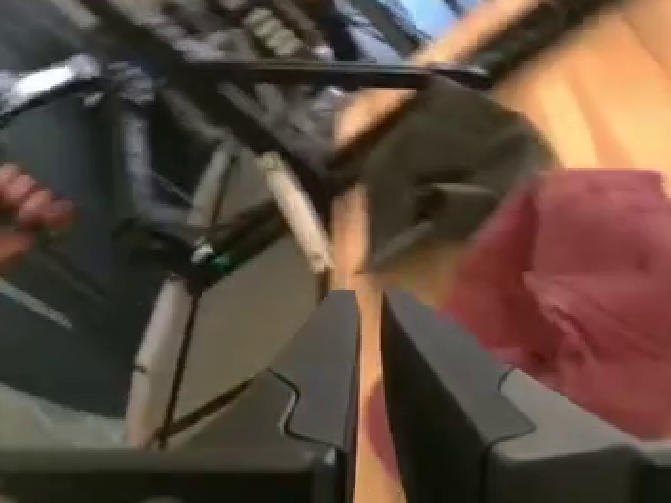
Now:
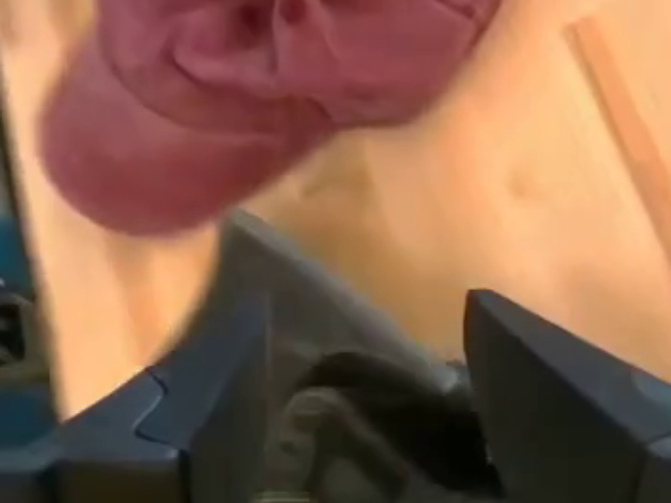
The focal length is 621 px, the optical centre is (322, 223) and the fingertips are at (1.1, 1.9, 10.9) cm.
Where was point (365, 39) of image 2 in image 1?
[621, 381]
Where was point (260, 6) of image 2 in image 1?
[546, 354]
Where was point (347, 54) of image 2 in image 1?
[609, 388]
